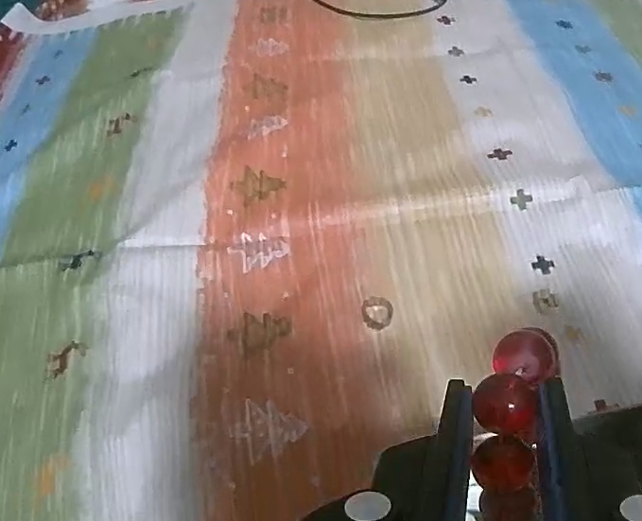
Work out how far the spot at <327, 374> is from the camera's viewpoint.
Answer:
32.9 cm
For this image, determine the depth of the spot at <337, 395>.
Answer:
31.9 cm
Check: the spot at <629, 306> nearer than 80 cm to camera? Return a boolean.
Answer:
True
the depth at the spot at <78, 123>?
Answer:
52.3 cm
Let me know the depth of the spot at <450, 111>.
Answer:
48.0 cm
